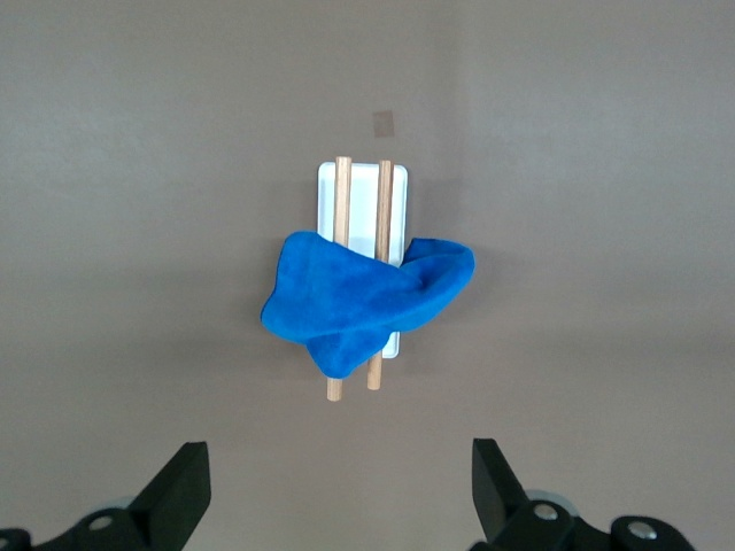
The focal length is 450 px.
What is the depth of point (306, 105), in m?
0.521
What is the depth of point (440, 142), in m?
0.532
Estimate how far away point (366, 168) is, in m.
0.514
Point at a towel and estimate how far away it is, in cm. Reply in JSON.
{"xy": [338, 303], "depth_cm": 40.6}
